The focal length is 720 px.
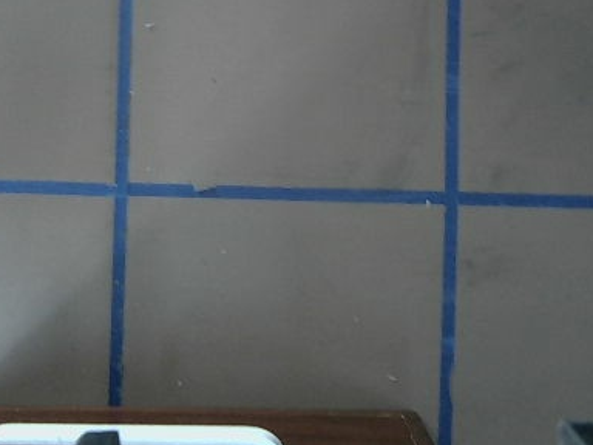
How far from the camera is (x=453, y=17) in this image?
0.510 meters

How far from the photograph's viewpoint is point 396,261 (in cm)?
52.1

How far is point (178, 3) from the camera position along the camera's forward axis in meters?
0.515

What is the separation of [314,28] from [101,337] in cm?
27.4

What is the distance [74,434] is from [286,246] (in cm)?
20.9

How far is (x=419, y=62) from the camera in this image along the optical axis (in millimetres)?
513

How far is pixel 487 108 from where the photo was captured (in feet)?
1.684

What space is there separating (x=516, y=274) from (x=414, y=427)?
0.426ft

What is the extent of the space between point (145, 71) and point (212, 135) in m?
0.068

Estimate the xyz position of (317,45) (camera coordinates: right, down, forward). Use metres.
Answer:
(0.015, -0.128, 0.514)

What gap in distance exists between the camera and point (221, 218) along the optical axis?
522 millimetres

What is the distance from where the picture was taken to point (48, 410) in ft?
1.700

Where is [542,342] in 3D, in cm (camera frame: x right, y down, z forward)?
(17.6, 8.5, 52.1)

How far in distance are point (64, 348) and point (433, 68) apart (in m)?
0.338

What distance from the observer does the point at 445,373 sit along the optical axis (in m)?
0.524

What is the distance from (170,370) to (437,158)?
24.7cm

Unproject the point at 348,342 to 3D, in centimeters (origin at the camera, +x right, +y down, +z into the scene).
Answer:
(3.7, 8.6, 52.4)

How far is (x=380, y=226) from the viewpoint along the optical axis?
1.705 feet
